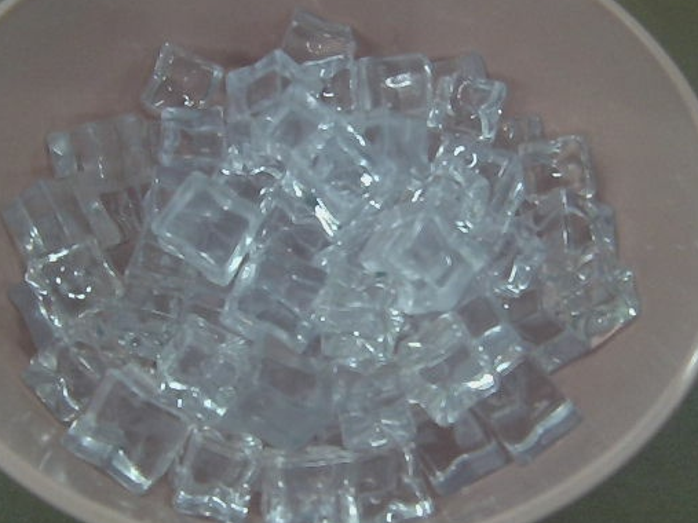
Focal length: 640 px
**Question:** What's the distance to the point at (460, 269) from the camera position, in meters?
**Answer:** 0.186 meters

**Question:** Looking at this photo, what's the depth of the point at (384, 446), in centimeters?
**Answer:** 16.4 centimeters

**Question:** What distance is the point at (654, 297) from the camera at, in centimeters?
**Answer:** 17.2 centimeters

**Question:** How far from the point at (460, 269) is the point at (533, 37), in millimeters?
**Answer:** 83 millimeters

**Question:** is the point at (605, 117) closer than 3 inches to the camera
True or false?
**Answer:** false

